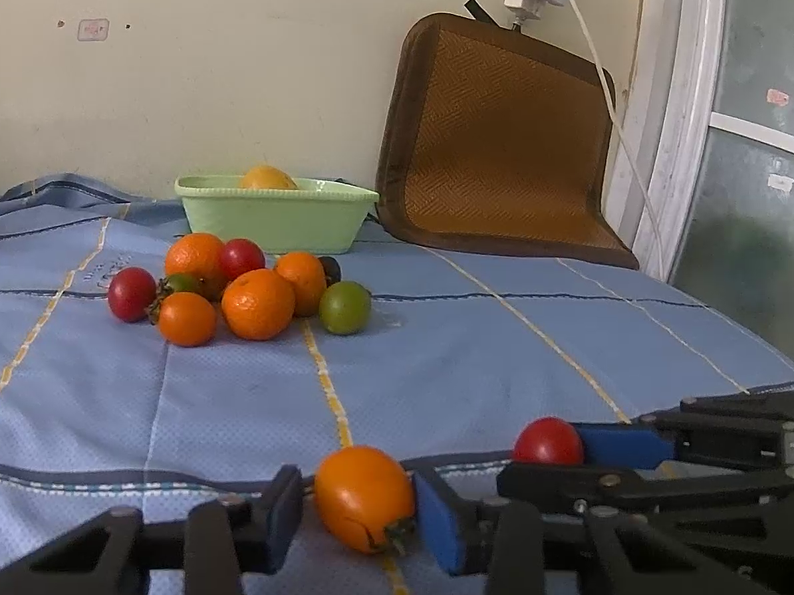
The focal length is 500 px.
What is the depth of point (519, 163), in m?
0.599
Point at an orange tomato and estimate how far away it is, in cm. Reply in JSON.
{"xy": [364, 496], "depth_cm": 13.8}
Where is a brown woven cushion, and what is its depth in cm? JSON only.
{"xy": [497, 133], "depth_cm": 56.4}
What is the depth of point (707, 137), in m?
0.519
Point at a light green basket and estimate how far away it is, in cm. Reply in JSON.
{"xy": [316, 217], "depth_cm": 38.4}
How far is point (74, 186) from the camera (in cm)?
44.3
